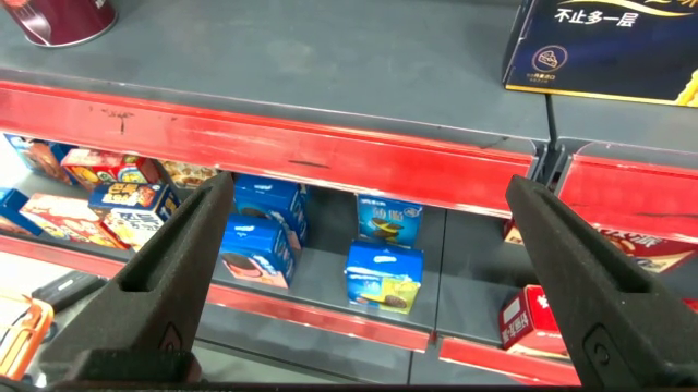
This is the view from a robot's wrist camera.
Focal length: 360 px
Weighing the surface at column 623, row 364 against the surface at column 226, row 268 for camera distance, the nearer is the surface at column 623, row 364.
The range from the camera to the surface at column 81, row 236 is 24.5 in.
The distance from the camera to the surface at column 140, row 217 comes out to 20.7 in.
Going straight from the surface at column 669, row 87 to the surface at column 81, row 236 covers 30.9 in.
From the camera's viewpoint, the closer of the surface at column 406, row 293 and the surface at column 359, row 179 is the surface at column 359, row 179.
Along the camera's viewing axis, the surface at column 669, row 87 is 7.6 in out.
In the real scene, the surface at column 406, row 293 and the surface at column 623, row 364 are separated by 16.8 in, point to point.
